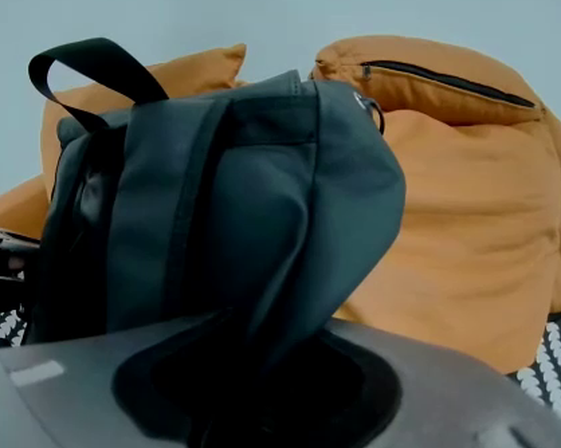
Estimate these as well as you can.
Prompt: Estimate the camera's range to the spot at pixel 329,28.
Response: 0.261 m.

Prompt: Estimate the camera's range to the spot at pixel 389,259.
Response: 0.166 m.

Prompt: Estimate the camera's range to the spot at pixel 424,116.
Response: 0.188 m.

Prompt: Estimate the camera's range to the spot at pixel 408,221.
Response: 0.168 m.

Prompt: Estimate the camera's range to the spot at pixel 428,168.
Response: 0.165 m.

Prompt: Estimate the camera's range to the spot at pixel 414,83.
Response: 0.171 m.

